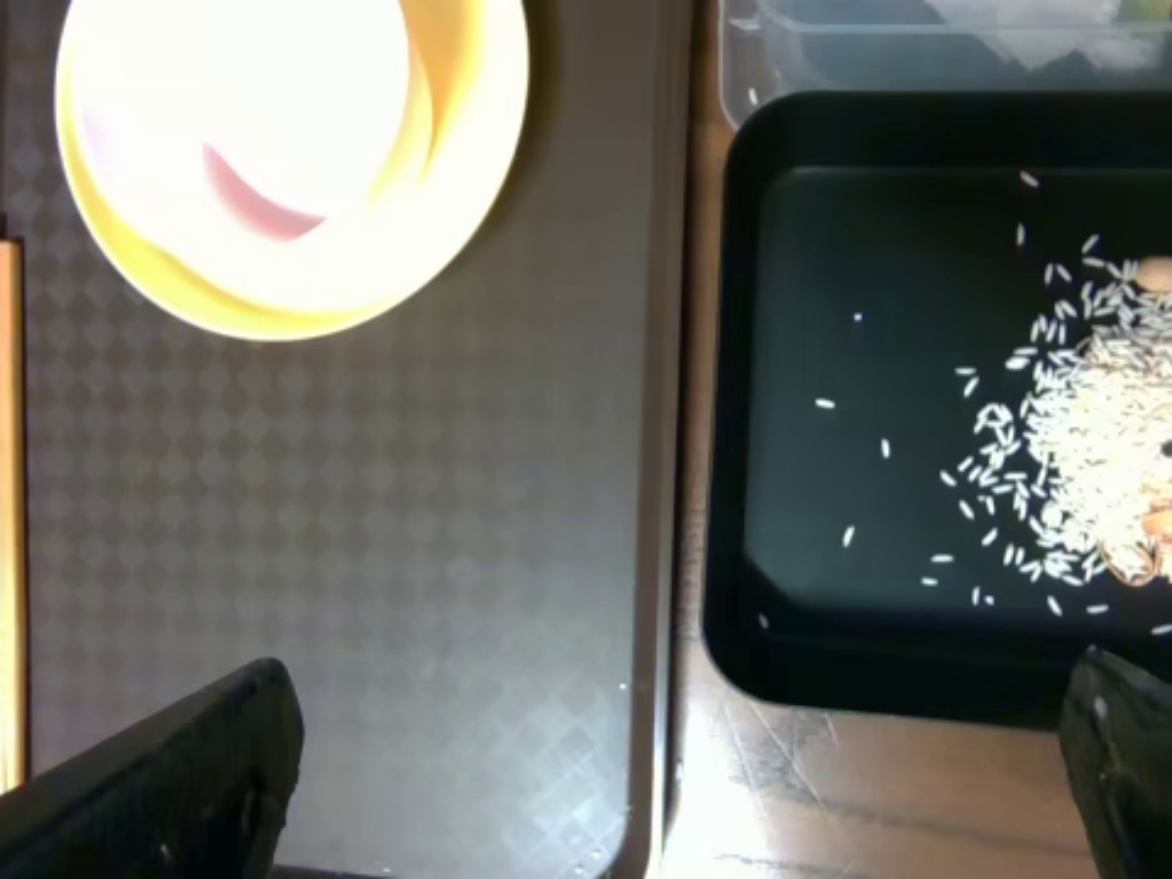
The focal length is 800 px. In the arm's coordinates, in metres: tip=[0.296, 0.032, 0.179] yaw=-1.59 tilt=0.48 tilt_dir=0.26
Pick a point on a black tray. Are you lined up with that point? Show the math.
Black tray: pixel (870, 367)
Where the gripper would land: (741, 549)
Offset right in the picture ≈ 0.045 m
Offset up in the picture ≈ 0.064 m
Picture right, in the arm's axes = (cos(yaw), sin(yaw)) = (cos(-1.59), sin(-1.59)) = (-0.019, -1.000)
Picture up, in the arm's axes = (-sin(yaw), cos(yaw)) = (1.000, -0.019)
Move = offset right · picture right + offset up · picture up = 0.045 · (-0.019, -1.000) + 0.064 · (1.000, -0.019) = (0.063, -0.046) m
Target = tip + move = (0.296, 0.032) + (0.063, -0.046) = (0.359, -0.014) m
Distance to move = √(0.063² + (-0.046)²) = 0.078 m
Lined up (within 0.02 m)? 0.078 ≥ 0.02, so no
